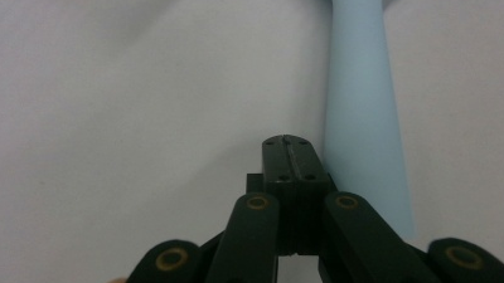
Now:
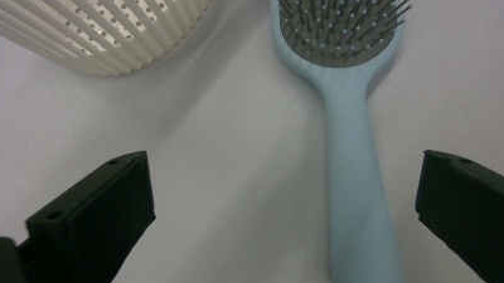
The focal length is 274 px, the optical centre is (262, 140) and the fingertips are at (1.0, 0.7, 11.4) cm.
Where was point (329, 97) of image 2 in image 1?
out of view
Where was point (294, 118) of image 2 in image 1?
[295, 30]
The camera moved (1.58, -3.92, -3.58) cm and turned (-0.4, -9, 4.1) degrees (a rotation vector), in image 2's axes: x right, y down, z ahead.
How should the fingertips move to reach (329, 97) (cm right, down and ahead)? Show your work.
Match in image 1: out of view, so can't triangulate
Depth ≈ 14.6 cm
Right of the camera = (x - centre x) × depth / focal length = (329 - 262) × 14.6 / 274 = 3.6 cm
Down from the camera = (y - centre y) × depth / focal length = (97 - 140) × 14.6 / 274 = -2.3 cm
Offset = (right, down, depth) - fingertips = (3.6, -2.3, 14.6) - (1.0, 0.7, 11.4) = (2.6, -3.0, 3.2) cm
Would closing now pinch that exact spot? no
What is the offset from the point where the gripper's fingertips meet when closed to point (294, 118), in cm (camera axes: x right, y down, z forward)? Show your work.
Match in image 1: (295, 30)
Lens distortion: small
Without the rotation = (295, 30) rotated by (0.4, 9, -4.1) degrees = (332, 21)
Parallax in y = 21 - 118 = -97 px
Pixels from centre = 21 - 140 = -119 px
Depth = (focal length × move down - pixels from centre × move ahead) / parallax = (274 × (-3.92) - (-119) × (-3.58)) / (-97) = (-1074.08 - 426.02) / (-97) = -1500.1 / (-97) = 15.5 cm
Right of the camera = (x - centre x) × depth / focal length = (294 - 262) × 15.5 / 274 = 1.8 cm
Down from the camera = (y - centre y) × depth / focal length = (118 - 140) × 15.5 / 274 = -1.2 cm
Offset = (right, down, depth) - fingertips = (1.8, -1.2, 15.5) - (1.0, 0.7, 11.4) = (0.8, -1.9, 4.1) cm
Would closing now pinch that exact spot? no
